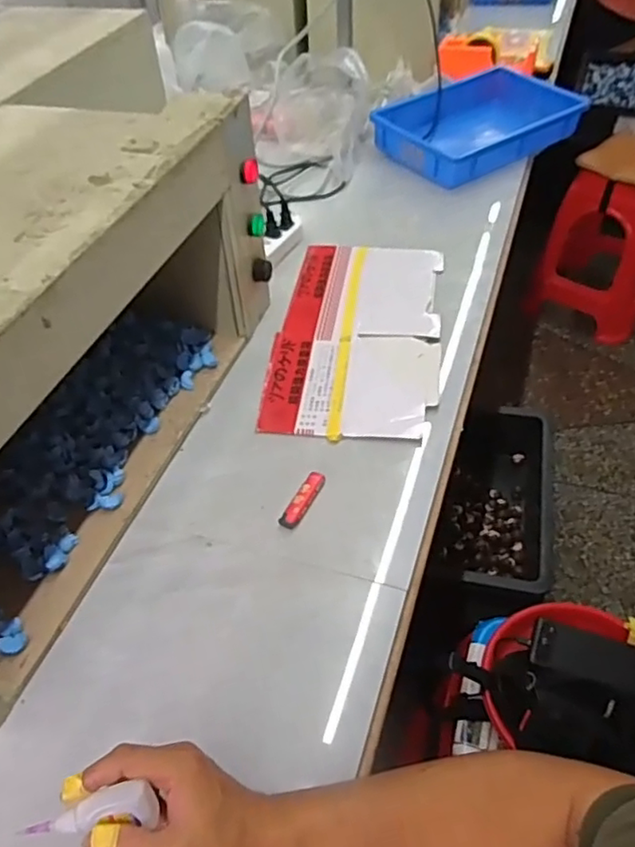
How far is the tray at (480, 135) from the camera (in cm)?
119.5
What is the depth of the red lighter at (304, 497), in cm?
68.6
